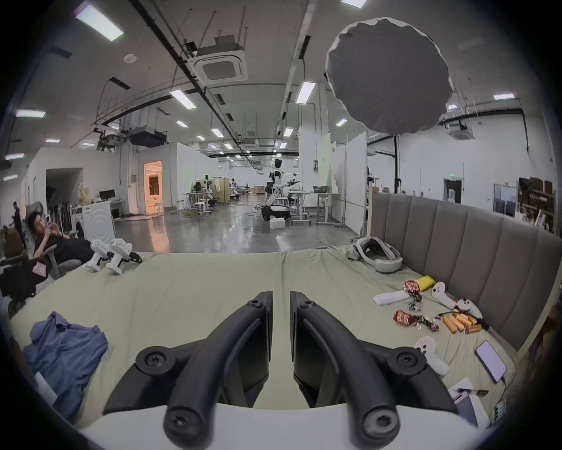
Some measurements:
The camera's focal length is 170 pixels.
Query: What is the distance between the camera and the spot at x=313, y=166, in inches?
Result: 223.5
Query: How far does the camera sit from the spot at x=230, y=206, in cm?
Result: 654.3
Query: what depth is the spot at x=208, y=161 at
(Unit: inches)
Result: 262.2
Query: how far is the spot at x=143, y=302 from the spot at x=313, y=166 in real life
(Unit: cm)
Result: 600.9
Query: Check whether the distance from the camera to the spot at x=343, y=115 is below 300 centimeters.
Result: Nope.
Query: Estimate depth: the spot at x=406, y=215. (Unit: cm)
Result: 67.4
